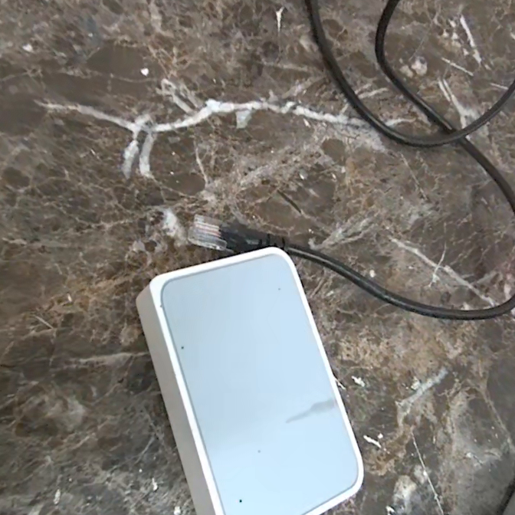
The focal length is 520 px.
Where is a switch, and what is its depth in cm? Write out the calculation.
Pixel: (253, 397)
Opposite edges: (171, 424), (333, 376)
Apparent size = sqrt((333 - 171)^2 + (424 - 376)^2) = 169 px
Real size: about 7.3 cm
Distance = focal length * real size / apparent size = 520 * 7.3 / 169 = 22.5 cm
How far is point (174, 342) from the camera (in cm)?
20.0
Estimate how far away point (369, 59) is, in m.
0.33
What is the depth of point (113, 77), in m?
0.25
